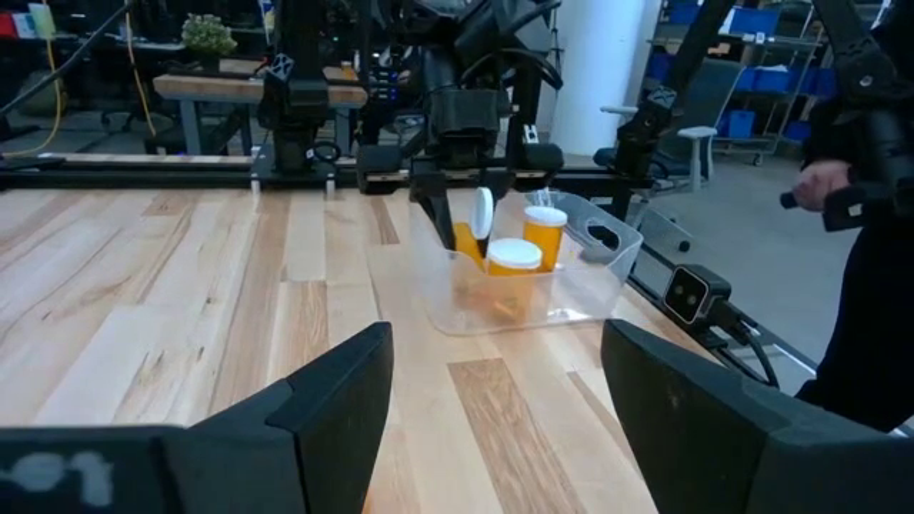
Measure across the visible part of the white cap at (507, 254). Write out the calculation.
Physical span ≈ 4.7 cm
Edge pixels: (487, 254), (541, 254)
Apparent span = 541 − 487 = 54 px
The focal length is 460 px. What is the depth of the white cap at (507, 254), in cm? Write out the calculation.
Depth = focal length × physical span ÷ apparent span = 460 × 4.7 ÷ 54 = 40.0 cm
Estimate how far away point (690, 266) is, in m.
0.439
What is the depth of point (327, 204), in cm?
65.8
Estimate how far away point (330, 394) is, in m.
0.070
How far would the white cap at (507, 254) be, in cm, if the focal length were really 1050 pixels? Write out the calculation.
Depth = focal length × physical span ÷ apparent span = 1050 × 4.7 ÷ 54 = 91.4 cm
